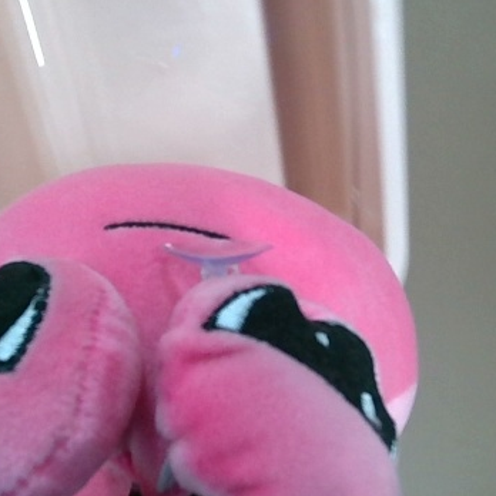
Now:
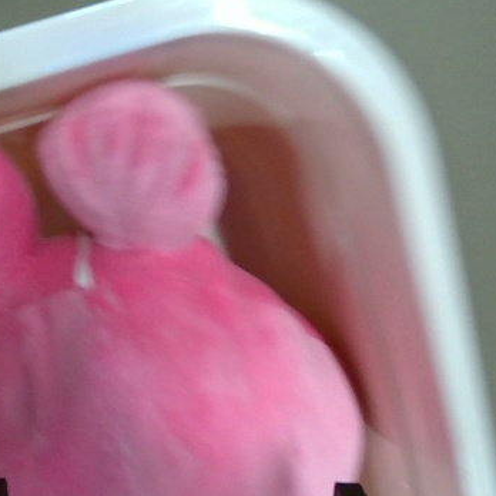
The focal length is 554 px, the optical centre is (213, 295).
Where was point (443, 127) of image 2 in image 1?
out of view
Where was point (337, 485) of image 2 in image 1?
on the gripper
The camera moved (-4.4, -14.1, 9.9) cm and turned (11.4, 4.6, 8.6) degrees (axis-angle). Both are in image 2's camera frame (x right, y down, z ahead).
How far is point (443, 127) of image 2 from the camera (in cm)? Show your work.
Match in image 1: out of view, so can't triangulate
Depth by eye ≈ 30.2 cm
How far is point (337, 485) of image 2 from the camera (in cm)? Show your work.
Match in image 1: it moves with the camera, so can't triangulate
Depth by eye ≈ 14.4 cm
